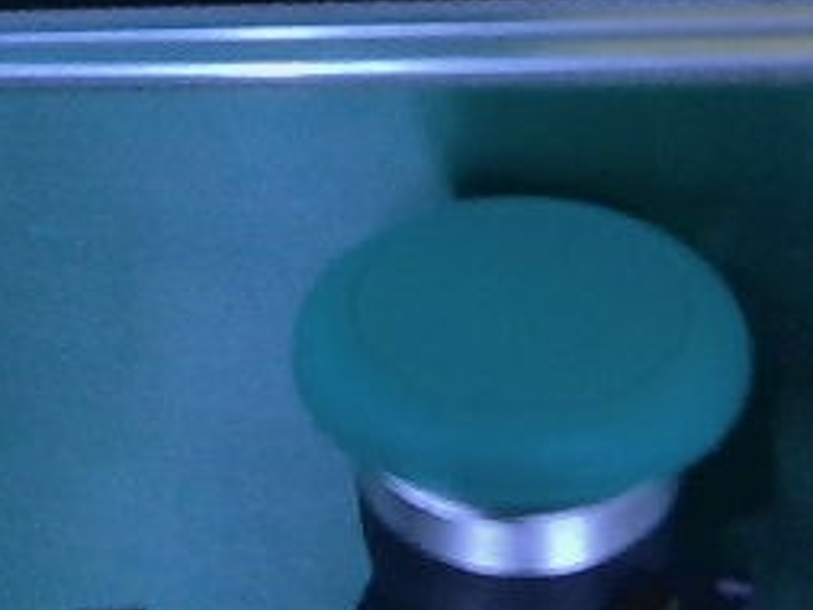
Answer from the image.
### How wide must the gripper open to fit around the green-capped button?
Looks like 4 cm.

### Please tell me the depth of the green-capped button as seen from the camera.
That's 13 cm.

